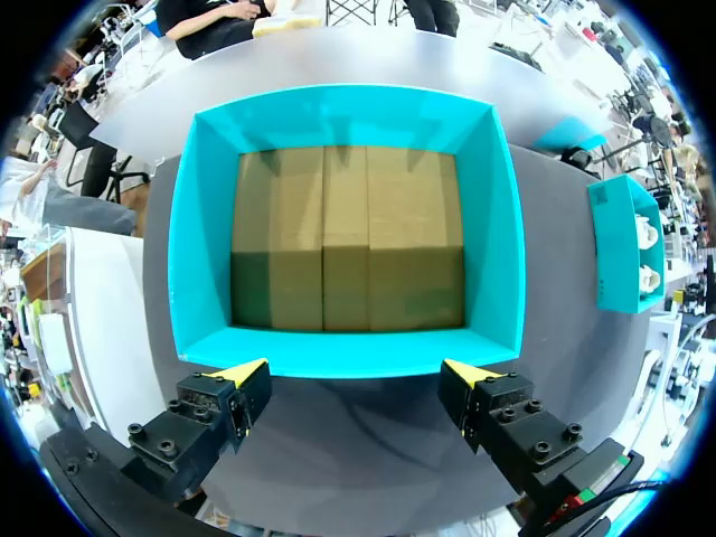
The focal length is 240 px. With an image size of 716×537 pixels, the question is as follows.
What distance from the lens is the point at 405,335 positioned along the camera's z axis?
31.4 centimetres

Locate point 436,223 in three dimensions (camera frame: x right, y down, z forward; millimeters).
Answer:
(119, -75, 332)

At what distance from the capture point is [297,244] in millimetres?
330

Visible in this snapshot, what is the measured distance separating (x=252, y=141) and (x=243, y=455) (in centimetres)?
57.9

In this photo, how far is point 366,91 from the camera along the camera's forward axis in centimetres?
20.5

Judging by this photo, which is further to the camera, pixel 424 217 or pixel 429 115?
pixel 424 217

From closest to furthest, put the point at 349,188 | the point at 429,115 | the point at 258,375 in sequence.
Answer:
the point at 258,375
the point at 429,115
the point at 349,188

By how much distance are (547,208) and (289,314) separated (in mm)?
509

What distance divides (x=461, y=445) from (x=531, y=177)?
542mm

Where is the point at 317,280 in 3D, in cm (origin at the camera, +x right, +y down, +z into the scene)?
(-5.5, 0.9, 33.0)

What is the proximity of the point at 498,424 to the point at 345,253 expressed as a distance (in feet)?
0.970

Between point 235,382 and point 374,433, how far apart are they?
0.357 metres

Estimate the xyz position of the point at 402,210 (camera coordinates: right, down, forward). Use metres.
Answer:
(0.067, -0.092, 0.331)

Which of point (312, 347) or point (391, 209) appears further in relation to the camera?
point (391, 209)

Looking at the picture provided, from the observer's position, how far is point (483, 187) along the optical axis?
257mm

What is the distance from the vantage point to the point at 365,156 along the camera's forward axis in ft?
1.080

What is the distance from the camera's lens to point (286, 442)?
337 mm

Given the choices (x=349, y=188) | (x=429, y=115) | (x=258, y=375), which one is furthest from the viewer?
(x=349, y=188)

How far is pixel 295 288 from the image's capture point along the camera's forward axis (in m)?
0.330

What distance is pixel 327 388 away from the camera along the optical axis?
0.337 meters

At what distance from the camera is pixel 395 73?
0.481 meters

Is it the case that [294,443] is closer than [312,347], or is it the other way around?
[312,347]

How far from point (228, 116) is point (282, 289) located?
25.4 cm
